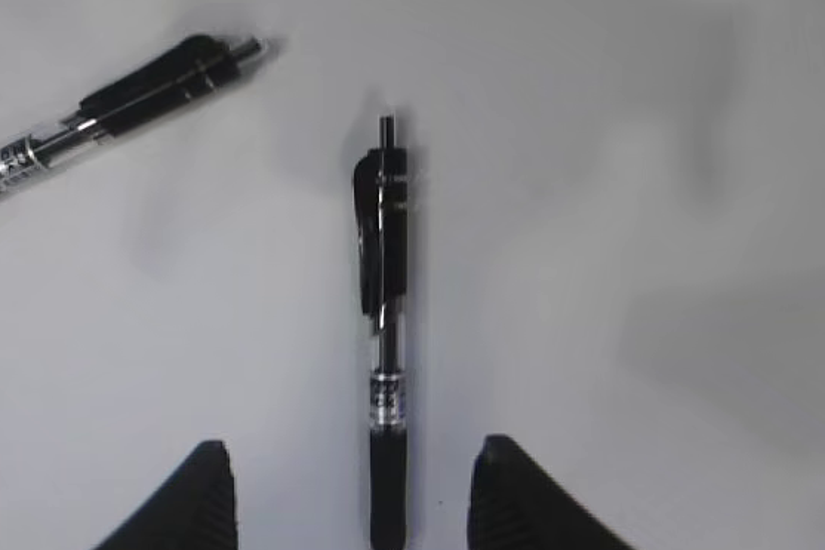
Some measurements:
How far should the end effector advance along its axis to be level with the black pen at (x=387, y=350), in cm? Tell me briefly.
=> Around 9.2 cm to go.
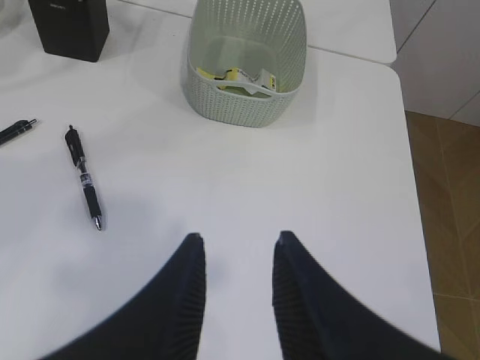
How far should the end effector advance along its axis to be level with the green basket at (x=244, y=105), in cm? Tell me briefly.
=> Around 35.4 cm to go.
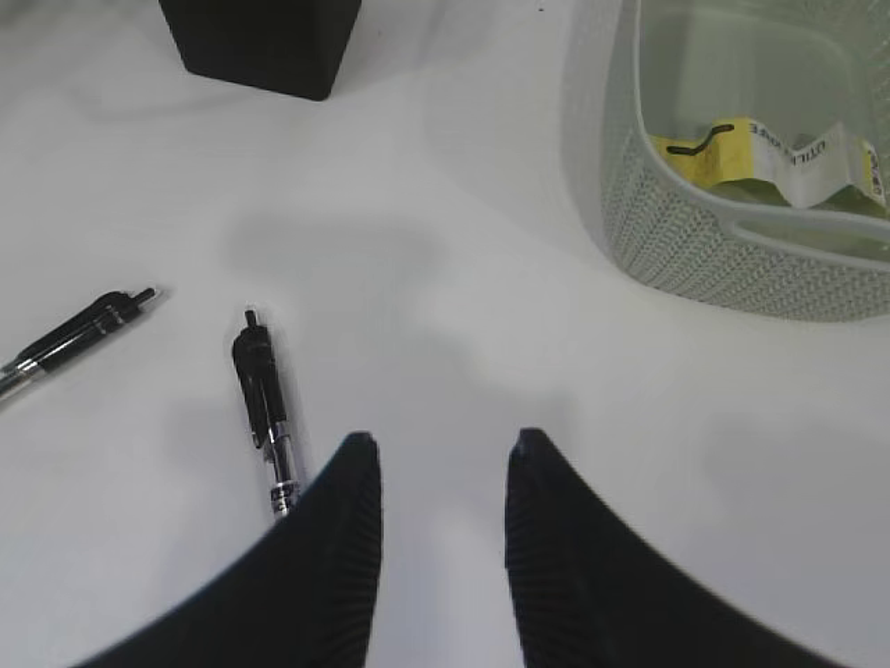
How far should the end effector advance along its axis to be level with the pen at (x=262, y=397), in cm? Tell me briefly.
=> Around 13.5 cm to go.
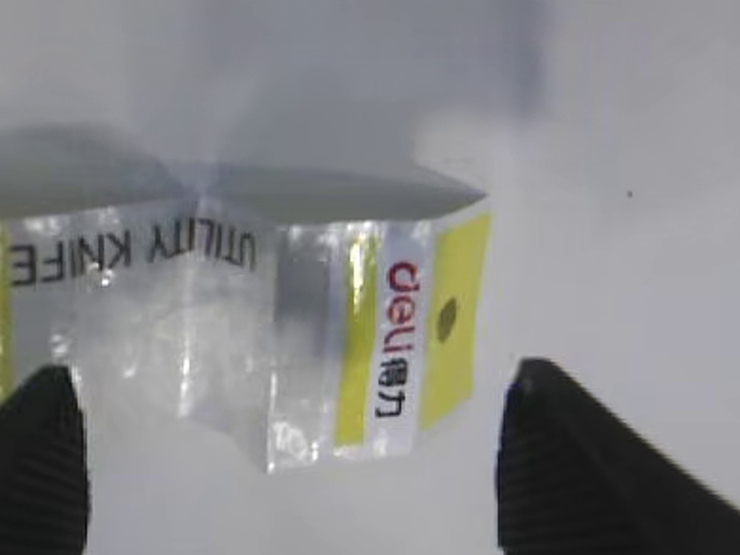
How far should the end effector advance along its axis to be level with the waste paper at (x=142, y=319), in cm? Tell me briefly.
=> Around 2.9 cm to go.
